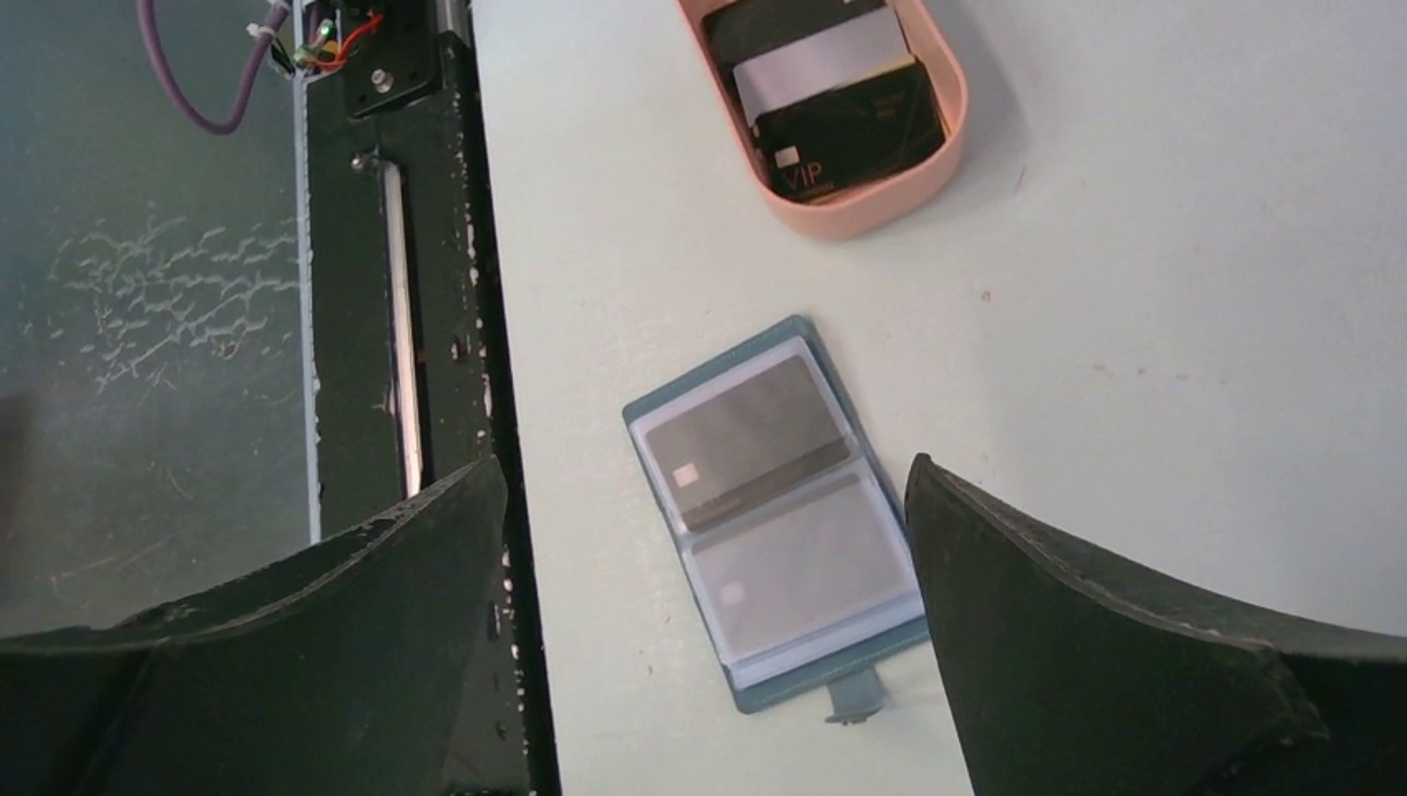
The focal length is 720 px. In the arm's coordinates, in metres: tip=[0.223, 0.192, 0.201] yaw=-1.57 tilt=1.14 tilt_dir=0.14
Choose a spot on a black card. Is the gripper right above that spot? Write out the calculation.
Black card: at (856, 133)
Spot straight below the gripper: (824, 524)
Offset right in the picture ≈ 0.023 m
Offset up in the picture ≈ 0.189 m
Picture right, in the arm's axes = (cos(yaw), sin(yaw)) = (cos(-1.57), sin(-1.57)) = (0.001, -1.000)
Picture up, in the arm's axes = (-sin(yaw), cos(yaw)) = (1.000, 0.001)
Move = offset right × picture right + offset up × picture up = 0.023 × (0.001, -1.000) + 0.189 × (1.000, 0.001) = (0.189, -0.023) m
New position = tip + move = (0.223, 0.192) + (0.189, -0.023) = (0.412, 0.169) m
Length of the move = √(0.189² + (-0.023)²) = 0.190 m
Lined up (within 0.02 m)? 0.190 ≥ 0.02, so no
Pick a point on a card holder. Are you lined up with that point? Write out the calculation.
Card holder: at (774, 496)
Spot straight below the gripper: (824, 524)
Offset right in the picture ≈ -0.023 m
Offset up in the picture ≈ 0.013 m
Picture right, in the arm's axes = (cos(yaw), sin(yaw)) = (cos(-1.57), sin(-1.57)) = (0.001, -1.000)
Picture up, in the arm's axes = (-sin(yaw), cos(yaw)) = (1.000, 0.001)
Move = offset right × picture right + offset up × picture up = -0.023 × (0.001, -1.000) + 0.013 × (1.000, 0.001) = (0.013, 0.023) m
New position = tip + move = (0.223, 0.192) + (0.013, 0.023) = (0.236, 0.215) m
Length of the move = √(0.013² + 0.023²) = 0.026 m
Lined up (within 0.02 m)? 0.026 ≥ 0.02, so no
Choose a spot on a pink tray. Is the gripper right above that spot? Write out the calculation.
Pink tray: at (833, 219)
Spot straight below the gripper: (824, 524)
Offset right in the picture ≈ 0.012 m
Offset up in the picture ≈ 0.137 m
Picture right, in the arm's axes = (cos(yaw), sin(yaw)) = (cos(-1.57), sin(-1.57)) = (0.001, -1.000)
Picture up, in the arm's axes = (-sin(yaw), cos(yaw)) = (1.000, 0.001)
Move = offset right × picture right + offset up × picture up = 0.012 × (0.001, -1.000) + 0.137 × (1.000, 0.001) = (0.137, -0.012) m
New position = tip + move = (0.223, 0.192) + (0.137, -0.012) = (0.360, 0.180) m
Length of the move = √(0.137² + (-0.012)²) = 0.138 m
Lined up (within 0.02 m)? 0.138 ≥ 0.02, so no
